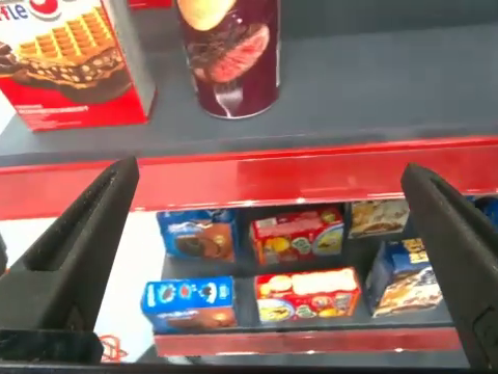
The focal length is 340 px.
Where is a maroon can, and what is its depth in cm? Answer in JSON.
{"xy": [229, 26], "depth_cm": 19.3}
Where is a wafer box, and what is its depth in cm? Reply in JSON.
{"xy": [61, 58], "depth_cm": 20.7}
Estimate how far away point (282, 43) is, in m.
0.297
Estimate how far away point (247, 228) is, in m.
0.582
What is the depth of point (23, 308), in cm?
6.9
